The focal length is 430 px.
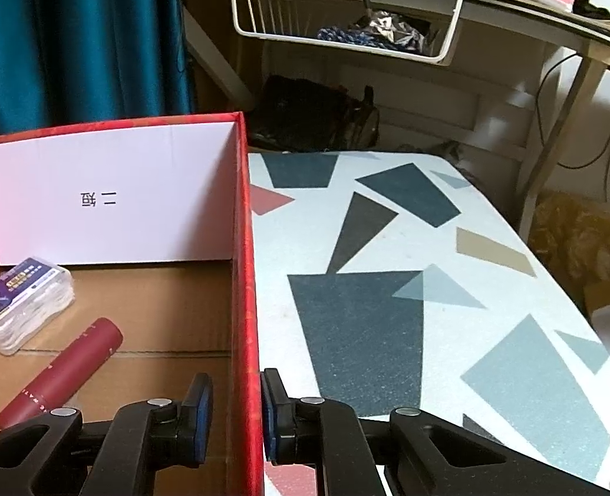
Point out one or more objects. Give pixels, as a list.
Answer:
- red box [244,279]

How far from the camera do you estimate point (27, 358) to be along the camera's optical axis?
25.7 centimetres

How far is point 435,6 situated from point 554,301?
1.389ft

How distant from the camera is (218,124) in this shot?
0.308 m

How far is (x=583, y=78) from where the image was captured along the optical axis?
0.517m

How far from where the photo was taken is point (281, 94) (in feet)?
3.391

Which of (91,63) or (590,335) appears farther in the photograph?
(91,63)

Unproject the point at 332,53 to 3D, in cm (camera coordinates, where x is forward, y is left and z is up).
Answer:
(113.8, -9.1, 53.7)

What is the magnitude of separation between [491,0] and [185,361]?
55.0 cm

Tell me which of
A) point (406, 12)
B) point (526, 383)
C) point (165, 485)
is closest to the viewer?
point (165, 485)

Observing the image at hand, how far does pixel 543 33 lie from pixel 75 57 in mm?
633

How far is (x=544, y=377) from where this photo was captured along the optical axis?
11.63 inches

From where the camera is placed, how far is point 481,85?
1047 millimetres

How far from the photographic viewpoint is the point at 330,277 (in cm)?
37.4

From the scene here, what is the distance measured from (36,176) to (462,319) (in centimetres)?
36.2

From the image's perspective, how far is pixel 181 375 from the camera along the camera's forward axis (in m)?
0.264

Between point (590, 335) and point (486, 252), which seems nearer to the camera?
point (590, 335)

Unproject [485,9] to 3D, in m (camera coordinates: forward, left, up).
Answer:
(0.491, -0.252, 0.316)
